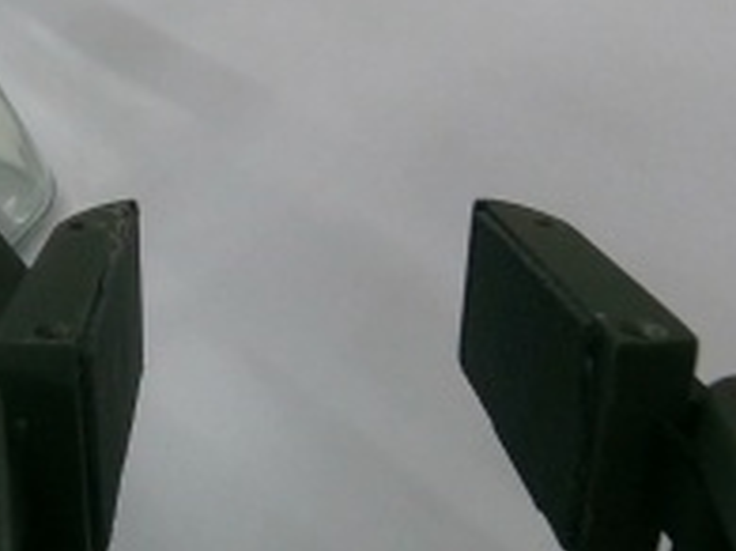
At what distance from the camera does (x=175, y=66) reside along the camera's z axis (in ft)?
0.727

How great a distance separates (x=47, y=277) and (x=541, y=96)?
14.9 centimetres

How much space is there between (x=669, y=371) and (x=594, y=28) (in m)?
0.156

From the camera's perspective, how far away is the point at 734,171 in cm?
18.9

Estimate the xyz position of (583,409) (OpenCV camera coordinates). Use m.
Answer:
(0.019, 0.012, 0.080)

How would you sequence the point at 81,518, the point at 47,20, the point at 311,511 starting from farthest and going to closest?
the point at 47,20 → the point at 311,511 → the point at 81,518

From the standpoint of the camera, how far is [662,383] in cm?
7.8

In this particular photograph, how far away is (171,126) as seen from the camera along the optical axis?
21.1 centimetres

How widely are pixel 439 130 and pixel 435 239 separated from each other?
0.031 meters

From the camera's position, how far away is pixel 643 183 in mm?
189

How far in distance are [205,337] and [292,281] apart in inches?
0.91

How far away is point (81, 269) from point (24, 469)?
0.023 metres

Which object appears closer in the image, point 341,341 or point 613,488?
point 613,488

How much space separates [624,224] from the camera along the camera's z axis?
7.26 inches

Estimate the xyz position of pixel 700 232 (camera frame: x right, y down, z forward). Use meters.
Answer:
(0.068, -0.009, 0.182)

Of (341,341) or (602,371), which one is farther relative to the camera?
(341,341)

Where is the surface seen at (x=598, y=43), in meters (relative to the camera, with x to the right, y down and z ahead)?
(0.056, -0.058, 0.211)

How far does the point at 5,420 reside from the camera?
0.069 meters

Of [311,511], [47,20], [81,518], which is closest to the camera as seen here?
[81,518]

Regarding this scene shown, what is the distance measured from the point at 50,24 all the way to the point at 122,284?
17.8 centimetres

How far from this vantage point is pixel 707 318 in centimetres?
17.2

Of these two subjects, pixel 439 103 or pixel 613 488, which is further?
pixel 439 103

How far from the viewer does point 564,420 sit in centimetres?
8.3
